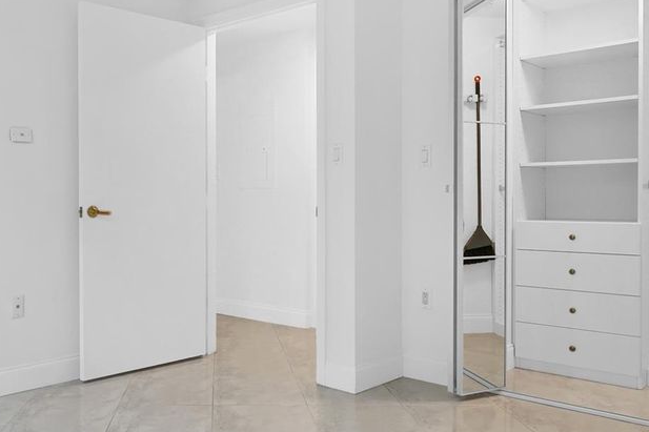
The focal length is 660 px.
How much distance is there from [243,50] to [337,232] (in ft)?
9.27

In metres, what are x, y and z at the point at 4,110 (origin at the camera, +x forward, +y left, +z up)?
(3.40, 1.69, 0.55)

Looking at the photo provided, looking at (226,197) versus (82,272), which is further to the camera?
(226,197)

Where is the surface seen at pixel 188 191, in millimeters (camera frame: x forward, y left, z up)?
(4134, 863, 152)

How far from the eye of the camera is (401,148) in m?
3.80

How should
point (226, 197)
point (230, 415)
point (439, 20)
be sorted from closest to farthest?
point (230, 415)
point (439, 20)
point (226, 197)

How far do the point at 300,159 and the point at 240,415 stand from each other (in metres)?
2.78

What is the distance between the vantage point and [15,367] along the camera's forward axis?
135 inches

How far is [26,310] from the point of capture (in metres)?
3.51

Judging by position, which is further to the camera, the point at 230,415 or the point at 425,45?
the point at 425,45

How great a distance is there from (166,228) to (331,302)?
1.16m

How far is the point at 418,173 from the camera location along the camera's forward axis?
3.73 meters

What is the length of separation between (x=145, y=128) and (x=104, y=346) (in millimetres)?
1296

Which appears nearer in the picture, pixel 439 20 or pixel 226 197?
pixel 439 20

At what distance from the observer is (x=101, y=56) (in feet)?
12.0

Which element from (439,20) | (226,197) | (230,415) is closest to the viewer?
(230,415)

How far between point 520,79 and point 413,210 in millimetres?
1044

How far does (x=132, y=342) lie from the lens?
12.5ft

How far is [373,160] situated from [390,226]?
0.39m

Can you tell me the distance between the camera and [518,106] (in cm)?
399

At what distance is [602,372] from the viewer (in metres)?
3.74

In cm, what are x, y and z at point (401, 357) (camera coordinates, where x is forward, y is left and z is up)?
(379, -43, -81)

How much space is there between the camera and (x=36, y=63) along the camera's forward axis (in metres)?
3.53
